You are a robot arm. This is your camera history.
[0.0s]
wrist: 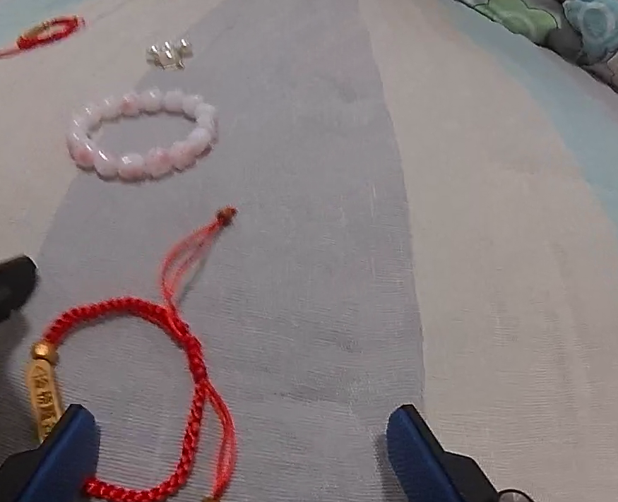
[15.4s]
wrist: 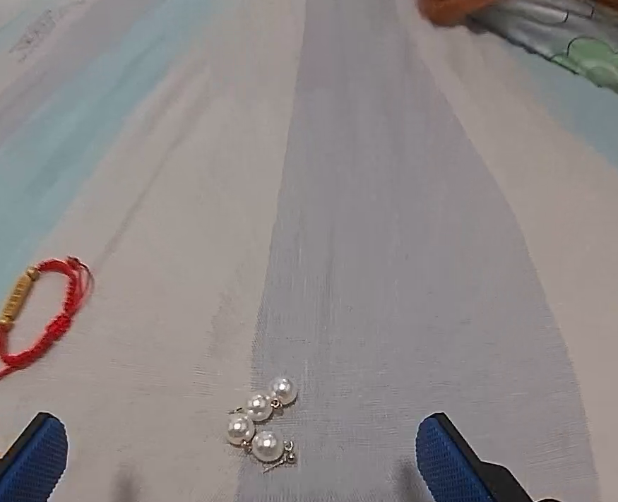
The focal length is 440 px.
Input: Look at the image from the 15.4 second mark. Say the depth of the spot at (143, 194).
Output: 271 millimetres.
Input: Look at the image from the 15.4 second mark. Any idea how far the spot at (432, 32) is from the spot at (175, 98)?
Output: 380 millimetres.
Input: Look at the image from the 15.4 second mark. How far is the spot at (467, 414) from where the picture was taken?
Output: 160 millimetres.
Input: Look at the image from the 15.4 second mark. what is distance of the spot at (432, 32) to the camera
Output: 547 millimetres.
